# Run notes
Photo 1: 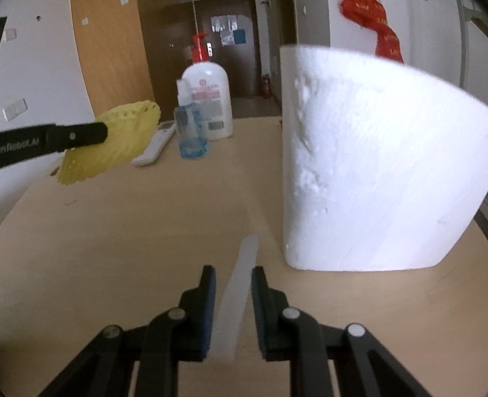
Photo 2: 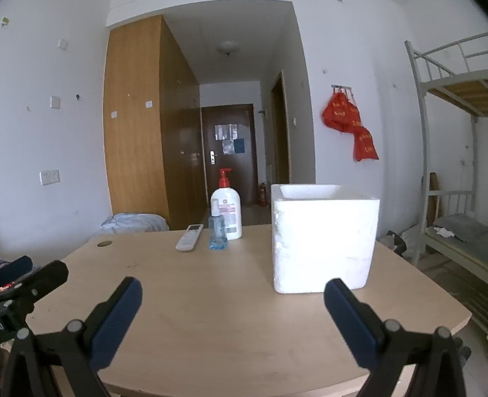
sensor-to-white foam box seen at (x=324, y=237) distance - 311 mm
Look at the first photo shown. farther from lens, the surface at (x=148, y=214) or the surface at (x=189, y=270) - the surface at (x=148, y=214)
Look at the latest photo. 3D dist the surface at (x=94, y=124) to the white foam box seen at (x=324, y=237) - 1958 mm
